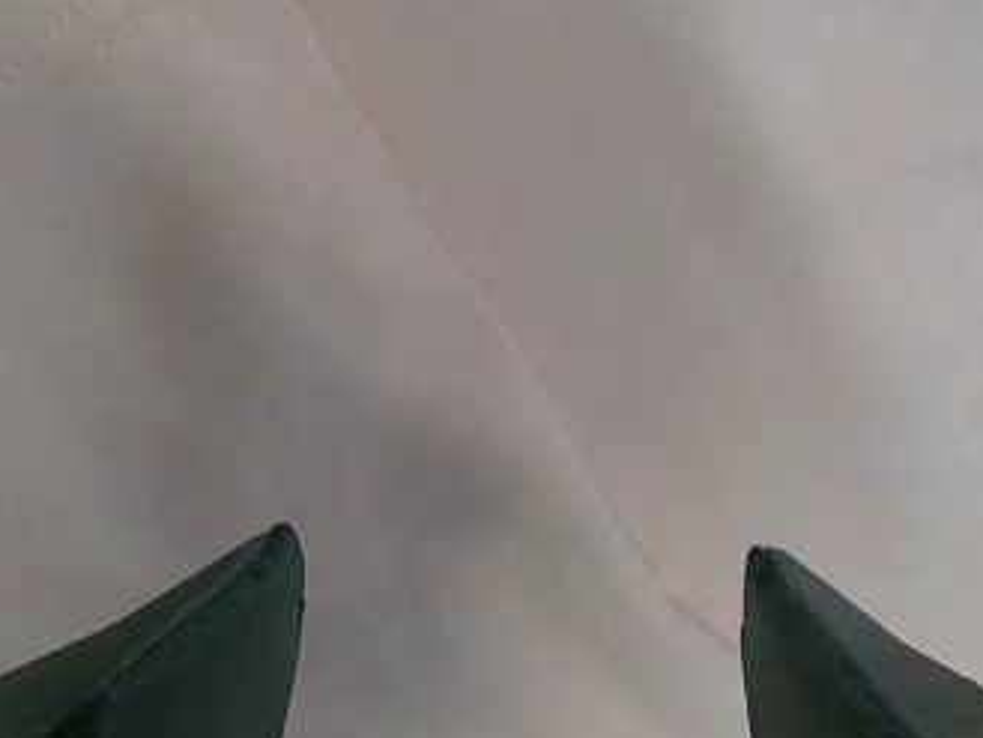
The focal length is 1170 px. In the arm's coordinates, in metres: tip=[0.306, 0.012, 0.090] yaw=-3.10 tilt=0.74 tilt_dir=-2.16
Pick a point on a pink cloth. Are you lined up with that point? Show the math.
Pink cloth: at (542, 153)
Spot straight below the gripper: (334, 407)
Error right in the image: about 0.041 m
Error up in the image: about 0.044 m
Image right, in the arm's axes = (cos(yaw), sin(yaw)) = (cos(-3.10), sin(-3.10)) = (-0.999, -0.042)
Image up, in the arm's axes = (-sin(yaw), cos(yaw)) = (0.042, -0.999)
Move = error right * image right + error up * image up = 0.041 * (-0.999, -0.042) + 0.044 * (0.042, -0.999) = (-0.039, -0.046) m
New position = tip + move = (0.306, 0.012) + (-0.039, -0.046) = (0.267, -0.034) m
Length of the move = sqrt((-0.039)^2 + (-0.046)^2) = 0.060 m
Lined up (within 0.02 m)? 0.060 >= 0.02, so no
